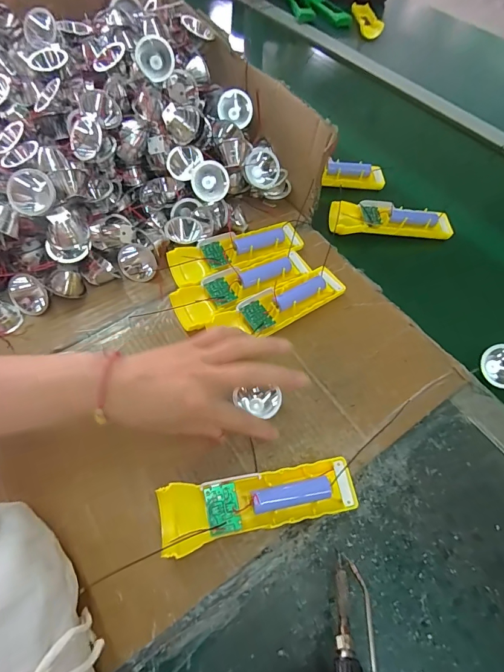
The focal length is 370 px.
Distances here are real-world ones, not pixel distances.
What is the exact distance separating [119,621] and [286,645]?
12.5 cm

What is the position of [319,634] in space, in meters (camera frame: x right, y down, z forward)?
(0.050, 0.224, 0.274)

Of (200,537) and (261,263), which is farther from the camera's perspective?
(261,263)

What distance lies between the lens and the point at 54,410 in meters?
0.263

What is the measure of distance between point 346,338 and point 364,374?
0.143 ft

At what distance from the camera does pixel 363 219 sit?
469 millimetres

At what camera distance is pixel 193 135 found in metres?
0.412

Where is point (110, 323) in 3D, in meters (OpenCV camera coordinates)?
(-0.151, -0.014, 0.391)

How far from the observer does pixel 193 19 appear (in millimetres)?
432

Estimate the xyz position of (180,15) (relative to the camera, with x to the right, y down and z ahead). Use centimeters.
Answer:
(-8.2, -36.6, 41.8)

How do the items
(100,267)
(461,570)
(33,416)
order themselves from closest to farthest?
(33,416), (461,570), (100,267)

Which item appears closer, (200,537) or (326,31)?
(200,537)

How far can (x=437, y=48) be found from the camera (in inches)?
53.65

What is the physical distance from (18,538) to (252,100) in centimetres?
48.4

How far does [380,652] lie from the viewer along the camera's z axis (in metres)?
0.266

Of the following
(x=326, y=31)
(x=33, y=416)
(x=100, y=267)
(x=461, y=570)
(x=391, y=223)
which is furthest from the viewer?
(x=326, y=31)

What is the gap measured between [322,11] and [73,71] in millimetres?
608

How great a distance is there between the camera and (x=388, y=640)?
0.270 meters

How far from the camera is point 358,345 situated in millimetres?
388

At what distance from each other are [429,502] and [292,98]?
440 mm

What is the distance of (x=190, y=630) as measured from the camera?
27.5 centimetres

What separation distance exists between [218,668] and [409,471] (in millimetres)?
214

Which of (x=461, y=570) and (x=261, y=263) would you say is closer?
(x=461, y=570)
